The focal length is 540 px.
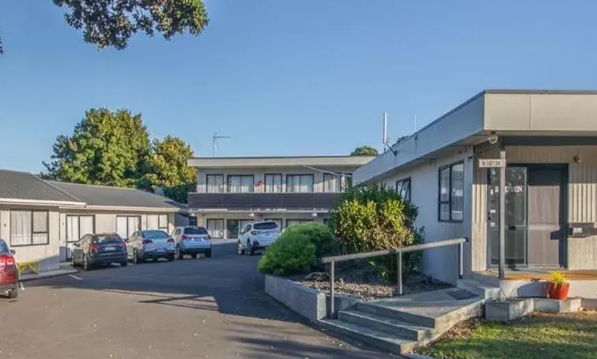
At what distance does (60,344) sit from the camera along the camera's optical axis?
937 centimetres

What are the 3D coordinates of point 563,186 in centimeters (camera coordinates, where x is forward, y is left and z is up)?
(1067, -557, -15)

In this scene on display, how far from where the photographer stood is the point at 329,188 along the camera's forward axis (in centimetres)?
4143

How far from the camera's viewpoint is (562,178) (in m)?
10.7

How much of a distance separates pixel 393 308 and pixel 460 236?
2.92 metres

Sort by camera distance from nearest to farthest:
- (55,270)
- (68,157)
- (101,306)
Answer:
(101,306), (55,270), (68,157)

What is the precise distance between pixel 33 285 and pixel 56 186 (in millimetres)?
12545

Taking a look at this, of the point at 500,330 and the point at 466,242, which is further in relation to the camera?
the point at 466,242

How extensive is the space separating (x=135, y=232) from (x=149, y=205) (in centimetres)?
585

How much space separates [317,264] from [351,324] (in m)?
5.70

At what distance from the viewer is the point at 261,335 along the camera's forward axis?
936 centimetres

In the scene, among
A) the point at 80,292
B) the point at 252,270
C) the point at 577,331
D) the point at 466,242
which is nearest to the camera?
the point at 577,331

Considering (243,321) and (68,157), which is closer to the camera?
(243,321)

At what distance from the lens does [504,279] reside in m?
9.37

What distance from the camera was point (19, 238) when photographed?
2519 centimetres

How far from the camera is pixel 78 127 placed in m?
50.4

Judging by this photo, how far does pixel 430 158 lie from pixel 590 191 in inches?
162

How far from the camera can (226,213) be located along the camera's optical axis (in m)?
42.8

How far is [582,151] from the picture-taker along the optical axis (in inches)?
414

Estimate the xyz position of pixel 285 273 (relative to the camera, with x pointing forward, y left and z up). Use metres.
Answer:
(14.71, 0.22, -2.50)

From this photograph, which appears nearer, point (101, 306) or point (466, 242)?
point (466, 242)

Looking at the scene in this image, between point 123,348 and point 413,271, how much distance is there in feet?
24.8

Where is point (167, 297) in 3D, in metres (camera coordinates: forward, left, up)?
(14.13, 3.10, -2.92)
